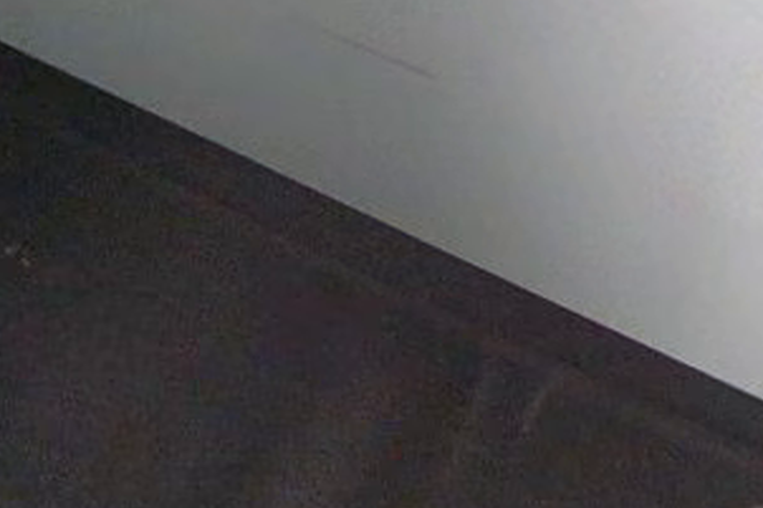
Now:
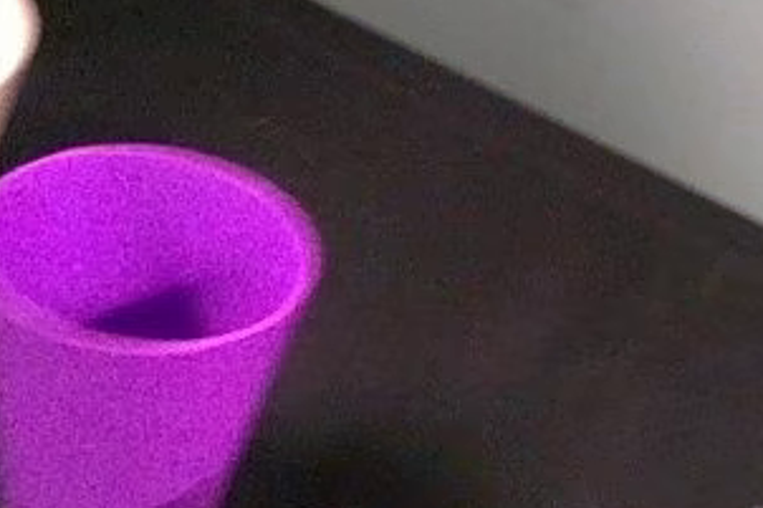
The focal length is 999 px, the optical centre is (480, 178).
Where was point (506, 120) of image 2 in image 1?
[304, 228]
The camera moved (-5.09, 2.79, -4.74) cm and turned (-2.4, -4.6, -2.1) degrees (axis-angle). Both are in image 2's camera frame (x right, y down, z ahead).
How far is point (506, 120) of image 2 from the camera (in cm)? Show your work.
In image 1: (304, 228)
Lens distortion: small
Corrected for the turn = (304, 228) rotated by (2.4, 4.6, 2.1) degrees = (385, 181)
Shift in x = 385 − 506 = -121 px
Pixels from centre = 385 − 480 = -95 px
Depth = (focal length × move right − pixels from centre × move ahead) / shift = (999 × (-5.09) − (-95) × (-4.74)) / (-121) = (-5084.91 − 450.3) / (-121) = -5535.21 / (-121) = 45.7 cm
